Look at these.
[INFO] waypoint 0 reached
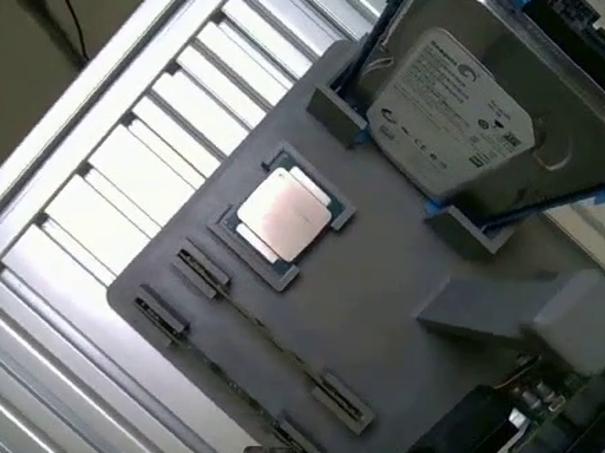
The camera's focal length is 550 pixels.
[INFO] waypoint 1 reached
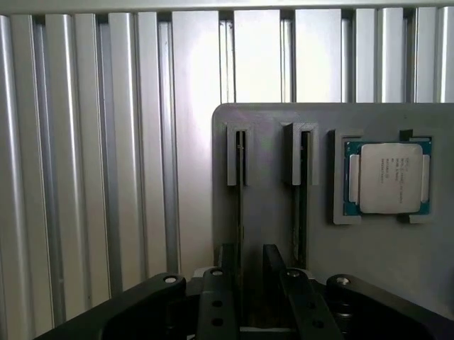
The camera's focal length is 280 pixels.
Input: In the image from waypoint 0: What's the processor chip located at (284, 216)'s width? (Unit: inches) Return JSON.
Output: {"value_in": 1.6}
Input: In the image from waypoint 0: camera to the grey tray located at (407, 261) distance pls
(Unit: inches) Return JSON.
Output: {"value_in": 12.4}
